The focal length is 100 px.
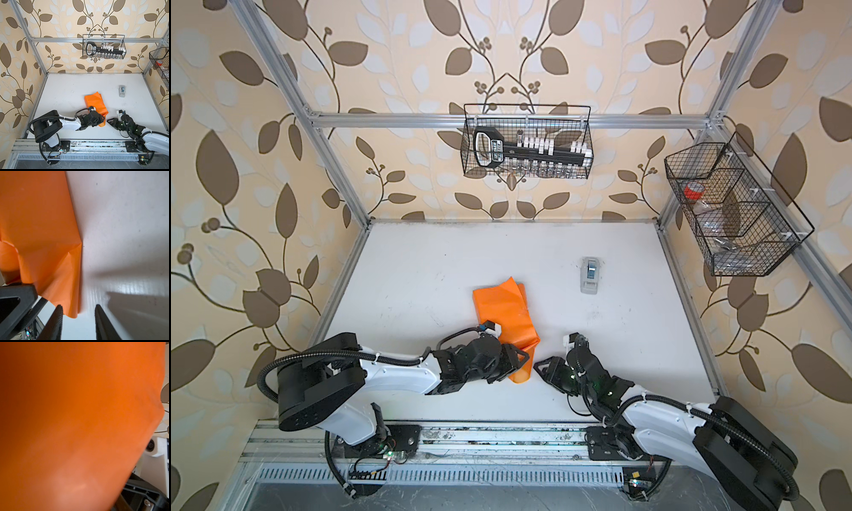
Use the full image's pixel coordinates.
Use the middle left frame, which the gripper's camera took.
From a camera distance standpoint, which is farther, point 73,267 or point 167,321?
point 73,267

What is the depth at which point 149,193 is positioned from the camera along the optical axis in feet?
0.21

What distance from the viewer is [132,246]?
0.08m

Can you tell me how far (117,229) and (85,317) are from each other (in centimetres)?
10.8

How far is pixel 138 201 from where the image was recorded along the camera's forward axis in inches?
2.71

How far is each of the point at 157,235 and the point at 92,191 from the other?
6.8 centimetres

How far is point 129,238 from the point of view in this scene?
7.7 cm

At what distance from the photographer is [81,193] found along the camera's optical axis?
107 mm

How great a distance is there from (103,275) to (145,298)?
38 mm

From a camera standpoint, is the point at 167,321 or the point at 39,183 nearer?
the point at 167,321

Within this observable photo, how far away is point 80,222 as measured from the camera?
0.12 meters

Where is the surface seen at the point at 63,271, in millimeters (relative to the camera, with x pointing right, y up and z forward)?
(-24, -17, 113)

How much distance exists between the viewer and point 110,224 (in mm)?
86

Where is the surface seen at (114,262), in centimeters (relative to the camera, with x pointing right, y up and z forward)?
(2.6, -0.5, 9.1)

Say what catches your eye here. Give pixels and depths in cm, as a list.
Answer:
- paper (33, 220): 8.2 cm

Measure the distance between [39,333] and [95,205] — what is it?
0.11 metres

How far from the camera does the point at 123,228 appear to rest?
0.258 feet
